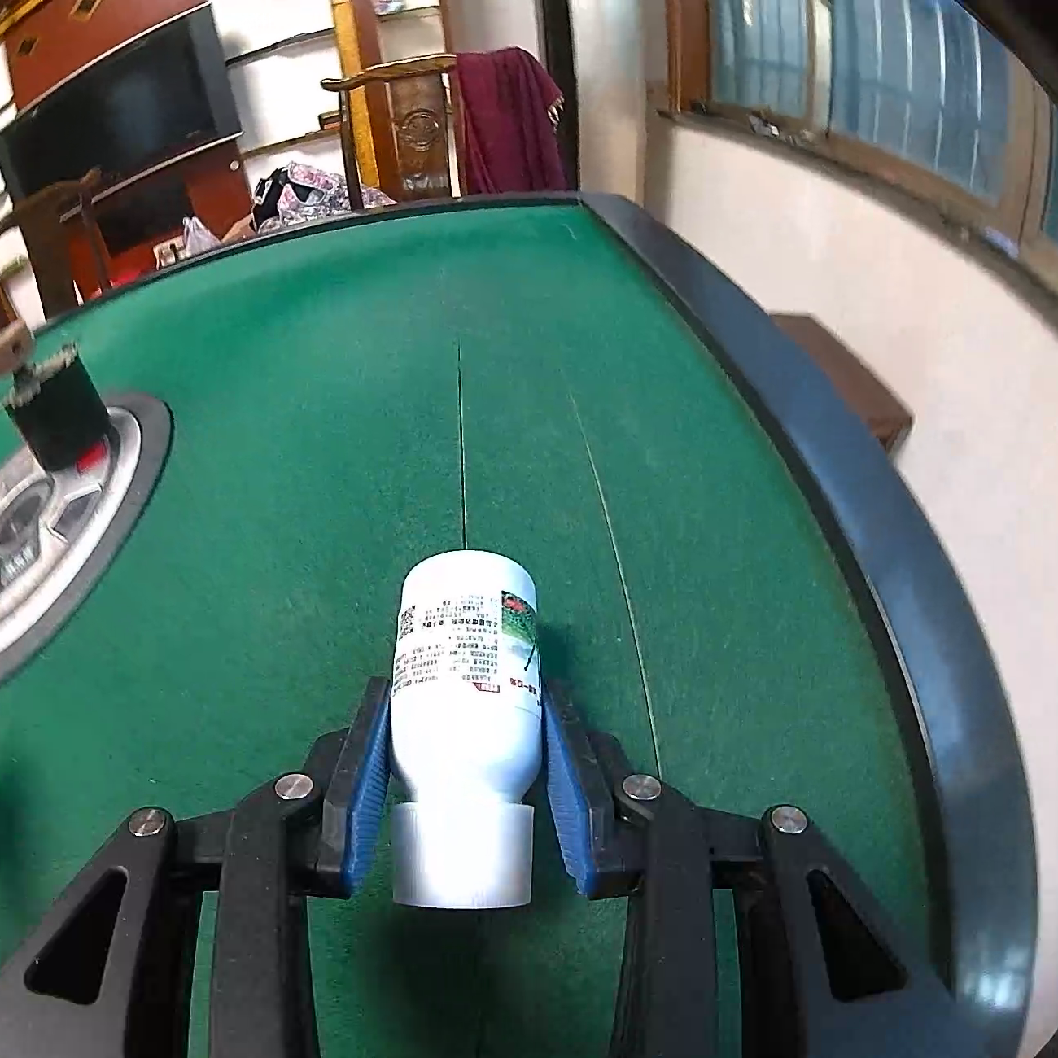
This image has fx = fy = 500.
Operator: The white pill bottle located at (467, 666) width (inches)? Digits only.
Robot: 1.2
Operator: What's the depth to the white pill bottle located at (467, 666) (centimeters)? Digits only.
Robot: 10.0
